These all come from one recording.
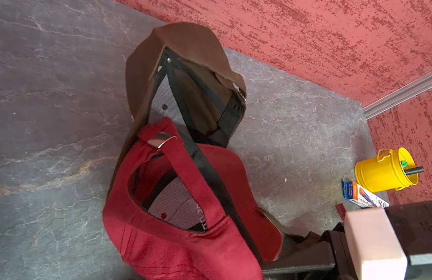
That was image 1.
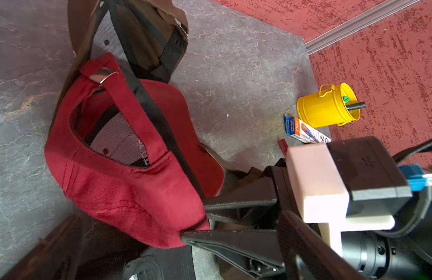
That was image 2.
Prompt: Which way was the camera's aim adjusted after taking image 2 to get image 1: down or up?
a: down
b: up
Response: b: up

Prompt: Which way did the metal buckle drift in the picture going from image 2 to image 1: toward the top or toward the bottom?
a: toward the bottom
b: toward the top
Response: a: toward the bottom

